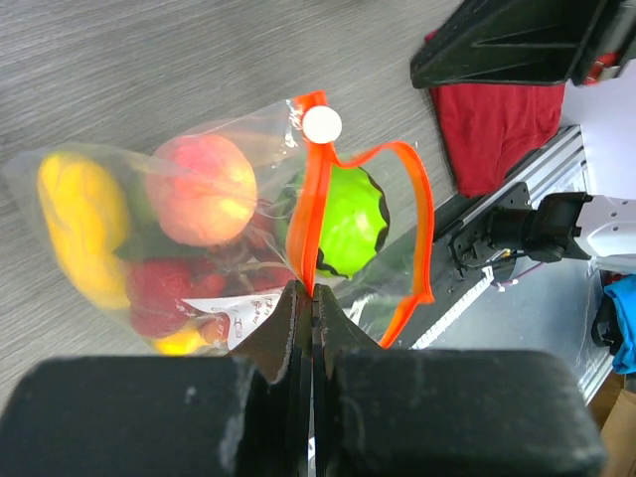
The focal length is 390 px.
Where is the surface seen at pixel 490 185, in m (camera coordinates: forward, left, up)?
(0.558, -0.246, 0.080)

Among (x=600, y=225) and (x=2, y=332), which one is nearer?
(x=2, y=332)

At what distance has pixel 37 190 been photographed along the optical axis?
0.297 metres

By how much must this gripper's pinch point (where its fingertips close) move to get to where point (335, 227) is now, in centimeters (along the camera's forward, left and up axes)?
(9.6, -1.4, 2.7)

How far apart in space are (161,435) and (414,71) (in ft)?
0.753

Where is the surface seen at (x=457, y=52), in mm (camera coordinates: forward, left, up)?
(204, -73, 100)

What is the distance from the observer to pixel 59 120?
1.009 feet

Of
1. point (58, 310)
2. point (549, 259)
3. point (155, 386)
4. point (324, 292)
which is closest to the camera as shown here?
point (155, 386)

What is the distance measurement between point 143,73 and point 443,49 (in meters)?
0.259

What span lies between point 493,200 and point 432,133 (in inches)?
6.36

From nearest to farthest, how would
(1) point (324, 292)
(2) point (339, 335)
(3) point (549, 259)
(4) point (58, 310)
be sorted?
(2) point (339, 335), (1) point (324, 292), (4) point (58, 310), (3) point (549, 259)

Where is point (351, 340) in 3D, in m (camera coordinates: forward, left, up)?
(0.088, -0.007, -0.023)

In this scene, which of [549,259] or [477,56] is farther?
[549,259]

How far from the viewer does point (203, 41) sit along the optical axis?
36.0 centimetres

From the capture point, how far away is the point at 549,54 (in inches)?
7.92

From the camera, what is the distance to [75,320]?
1.073ft

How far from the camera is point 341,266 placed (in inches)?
9.85

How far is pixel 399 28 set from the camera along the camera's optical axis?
48.1cm

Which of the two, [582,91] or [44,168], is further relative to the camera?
[582,91]

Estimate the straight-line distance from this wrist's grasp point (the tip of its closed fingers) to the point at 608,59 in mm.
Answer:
183

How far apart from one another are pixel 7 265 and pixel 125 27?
216 mm

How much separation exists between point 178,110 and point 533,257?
1.588 ft

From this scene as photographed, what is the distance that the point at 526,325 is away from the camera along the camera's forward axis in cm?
70.2

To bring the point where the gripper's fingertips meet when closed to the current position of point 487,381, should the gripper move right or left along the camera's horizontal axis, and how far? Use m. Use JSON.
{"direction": "right", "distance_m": 0.018}

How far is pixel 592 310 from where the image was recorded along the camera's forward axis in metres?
0.838

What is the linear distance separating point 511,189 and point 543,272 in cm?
19.8

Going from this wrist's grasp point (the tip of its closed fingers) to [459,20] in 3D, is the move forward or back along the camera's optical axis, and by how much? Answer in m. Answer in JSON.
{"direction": "forward", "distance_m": 0.050}
